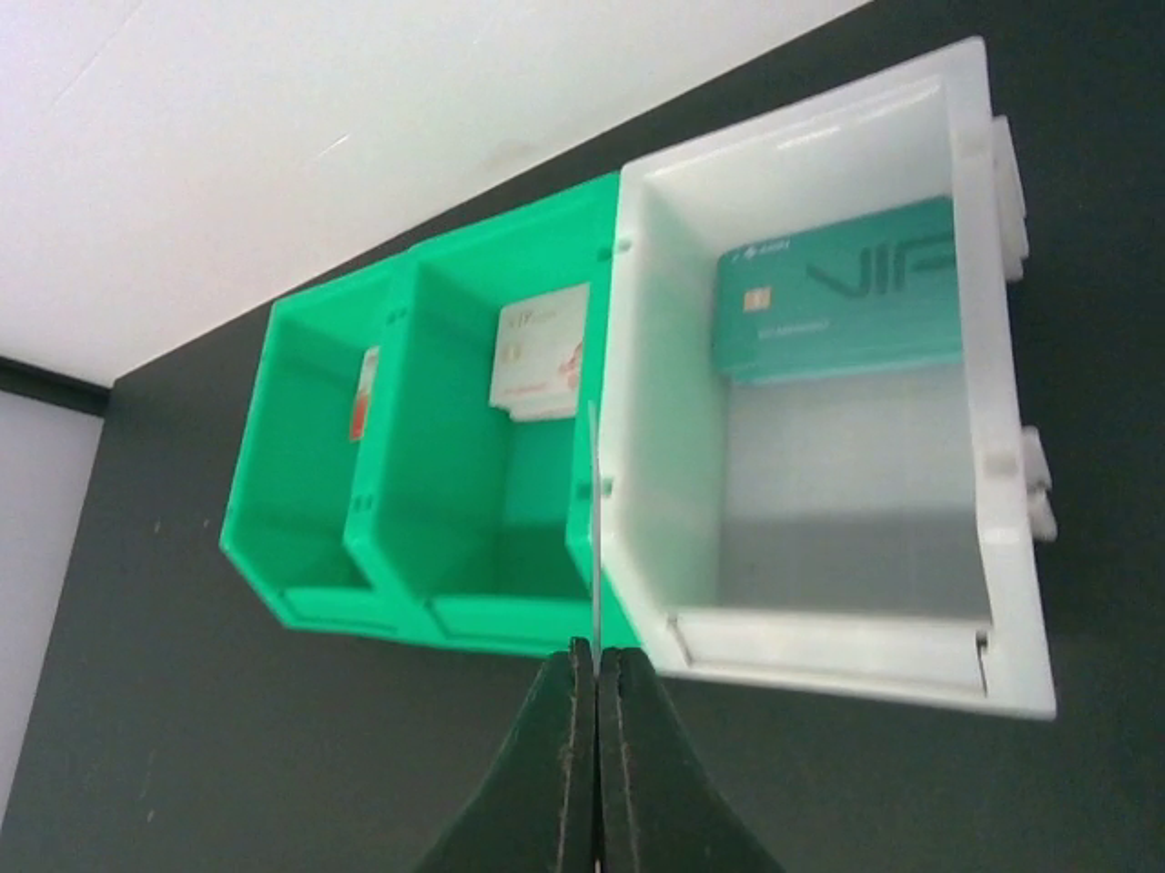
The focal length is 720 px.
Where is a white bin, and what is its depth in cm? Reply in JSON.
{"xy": [823, 535], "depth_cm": 26.1}
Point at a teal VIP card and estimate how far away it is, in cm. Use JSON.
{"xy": [856, 295], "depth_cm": 25.8}
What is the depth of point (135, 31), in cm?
35.7
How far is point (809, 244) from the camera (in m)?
0.27
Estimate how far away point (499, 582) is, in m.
0.35
